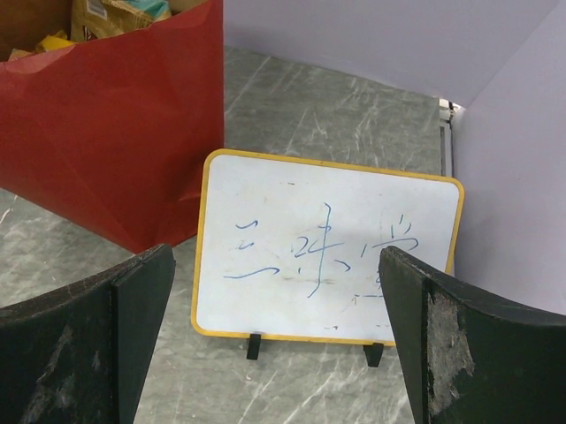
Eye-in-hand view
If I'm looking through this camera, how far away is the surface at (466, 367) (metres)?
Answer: ~0.076 metres.
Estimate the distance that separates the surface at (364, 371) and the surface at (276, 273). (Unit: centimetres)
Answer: ~17.3 centimetres.
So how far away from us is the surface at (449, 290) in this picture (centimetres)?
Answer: ~9.1 centimetres.
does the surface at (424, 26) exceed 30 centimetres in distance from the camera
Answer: Yes.
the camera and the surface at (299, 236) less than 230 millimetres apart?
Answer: No.
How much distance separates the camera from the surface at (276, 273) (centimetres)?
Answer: ~39.4 centimetres.
